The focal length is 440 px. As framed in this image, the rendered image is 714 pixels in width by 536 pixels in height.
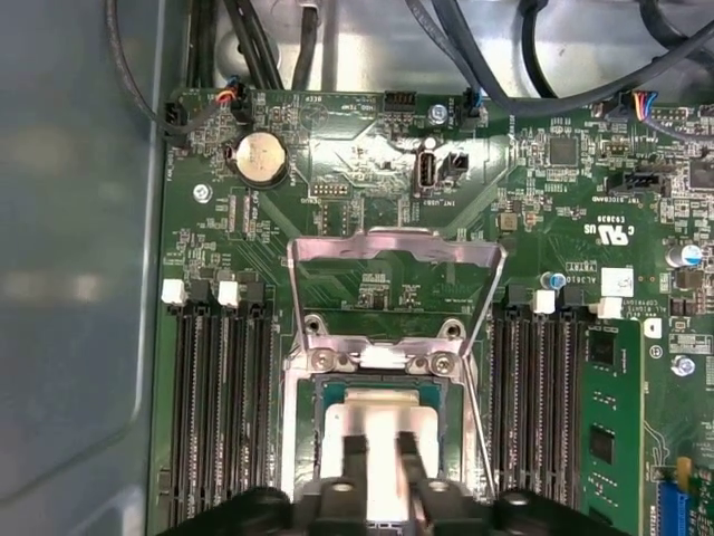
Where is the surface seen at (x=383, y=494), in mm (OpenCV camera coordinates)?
(10, 74, 147)

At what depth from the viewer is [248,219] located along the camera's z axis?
0.585 ft

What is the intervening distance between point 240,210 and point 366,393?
88 mm

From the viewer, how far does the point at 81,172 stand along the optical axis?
5.10 inches

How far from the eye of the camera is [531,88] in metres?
0.19

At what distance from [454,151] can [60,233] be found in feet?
0.46

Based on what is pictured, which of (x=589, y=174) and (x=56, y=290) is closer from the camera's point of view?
(x=56, y=290)

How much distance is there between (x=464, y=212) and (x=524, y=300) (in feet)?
0.14

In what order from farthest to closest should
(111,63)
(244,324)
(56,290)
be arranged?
(244,324), (111,63), (56,290)

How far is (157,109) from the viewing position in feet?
0.57

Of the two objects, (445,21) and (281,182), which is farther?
(281,182)

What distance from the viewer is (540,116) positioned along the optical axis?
0.594ft

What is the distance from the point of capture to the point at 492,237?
17.8 centimetres

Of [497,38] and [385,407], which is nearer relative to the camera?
[385,407]

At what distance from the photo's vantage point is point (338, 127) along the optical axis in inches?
7.11

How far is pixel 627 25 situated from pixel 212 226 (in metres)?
0.20

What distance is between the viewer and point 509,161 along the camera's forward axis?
180mm

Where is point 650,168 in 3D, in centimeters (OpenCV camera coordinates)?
(12.1, -4.3, 17.9)

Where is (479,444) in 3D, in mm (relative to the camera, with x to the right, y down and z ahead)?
(49, 67, 172)

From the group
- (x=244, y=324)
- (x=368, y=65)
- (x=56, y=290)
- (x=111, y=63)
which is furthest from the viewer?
(x=368, y=65)

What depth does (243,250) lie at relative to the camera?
17.8 centimetres

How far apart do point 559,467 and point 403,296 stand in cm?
8.9

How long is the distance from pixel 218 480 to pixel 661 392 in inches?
7.04
